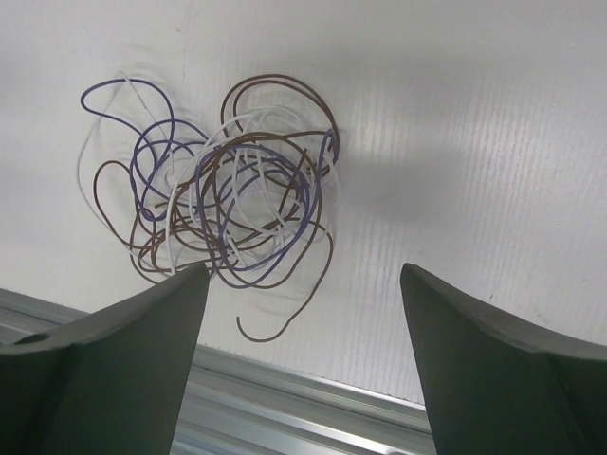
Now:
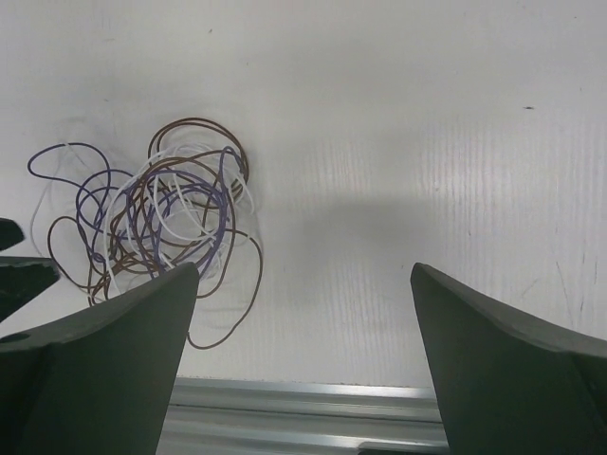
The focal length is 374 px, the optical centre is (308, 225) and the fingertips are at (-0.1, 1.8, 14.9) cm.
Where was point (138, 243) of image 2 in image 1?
[197, 211]
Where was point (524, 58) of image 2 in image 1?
out of view
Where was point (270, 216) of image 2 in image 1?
[350, 206]
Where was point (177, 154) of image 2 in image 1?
[263, 124]
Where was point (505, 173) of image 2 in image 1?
out of view
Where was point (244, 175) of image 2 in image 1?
[332, 157]
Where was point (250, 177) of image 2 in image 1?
[339, 159]
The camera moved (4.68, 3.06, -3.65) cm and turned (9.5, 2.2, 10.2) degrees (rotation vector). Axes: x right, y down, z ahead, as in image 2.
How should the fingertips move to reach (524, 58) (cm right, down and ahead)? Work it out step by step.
Same point in image 1: out of view, so can't triangulate
Depth ≈ 22.7 cm
Right of the camera = (x - centre x) × depth / focal length = (524 - 308) × 22.7 / 374 = 13.1 cm
Down from the camera = (y - centre y) × depth / focal length = (58 - 225) × 22.7 / 374 = -10.1 cm
Offset = (right, down, depth) - fingertips = (13.1, -10.1, 22.7) - (-0.1, 1.8, 14.9) = (13.2, -11.9, 7.8) cm
Would closing now pinch that exact spot? no
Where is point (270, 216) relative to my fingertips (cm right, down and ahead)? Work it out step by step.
Same point in image 1: (350, 206)
Lens distortion: small
Corrected for the turn = (350, 206) rotated by (-9.5, -2.2, -10.2) degrees = (337, 262)
Shift in x = 337 - 270 = 67 px
Pixels from centre = 337 - 308 = 29 px
Depth = (focal length × move right - pixels from centre × move ahead) / shift = (374 × 4.68 - 29 × (-3.65)) / 67 = (1750.32 - (-105.85)) / 67 = 1856.17 / 67 = 27.7 cm
Right of the camera = (x - centre x) × depth / focal length = (270 - 308) × 27.7 / 374 = -2.8 cm
Down from the camera = (y - centre y) × depth / focal length = (216 - 225) × 27.7 / 374 = -0.7 cm
Offset = (right, down, depth) - fingertips = (-2.8, -0.7, 27.7) - (-0.1, 1.8, 14.9) = (-2.7, -2.5, 12.8) cm
Would closing now pinch that exact spot? no
